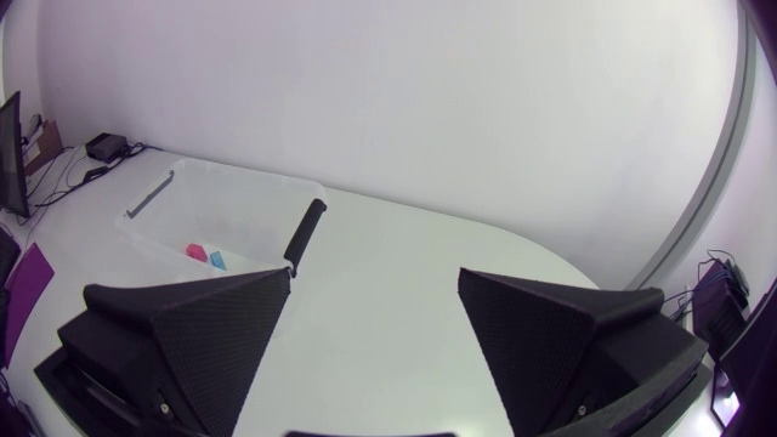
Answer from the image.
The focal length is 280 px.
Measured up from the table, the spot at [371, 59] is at 321 mm.
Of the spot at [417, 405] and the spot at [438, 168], the spot at [417, 405] is lower.
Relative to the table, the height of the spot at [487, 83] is 324 mm.
